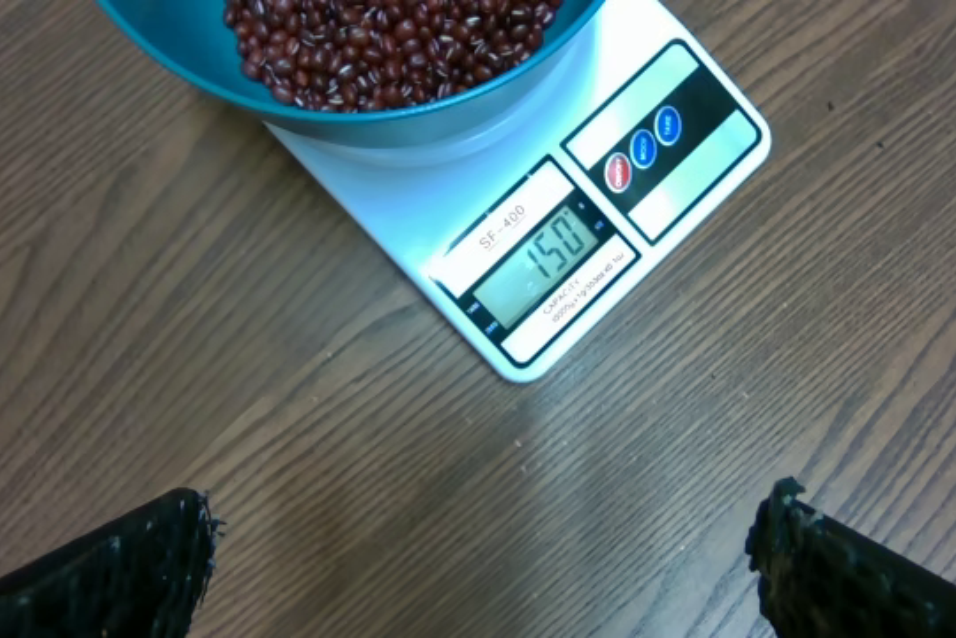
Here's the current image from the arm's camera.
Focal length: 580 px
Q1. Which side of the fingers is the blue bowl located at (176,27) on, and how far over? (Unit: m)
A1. 0.099 m to the left.

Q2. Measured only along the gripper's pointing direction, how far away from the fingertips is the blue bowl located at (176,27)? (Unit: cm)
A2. About 13.1 cm.

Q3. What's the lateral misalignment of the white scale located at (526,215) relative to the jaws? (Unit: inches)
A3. 0.6 in to the right.

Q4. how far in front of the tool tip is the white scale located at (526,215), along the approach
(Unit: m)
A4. About 0.152 m.

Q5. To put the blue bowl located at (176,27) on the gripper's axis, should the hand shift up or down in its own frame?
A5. Up.

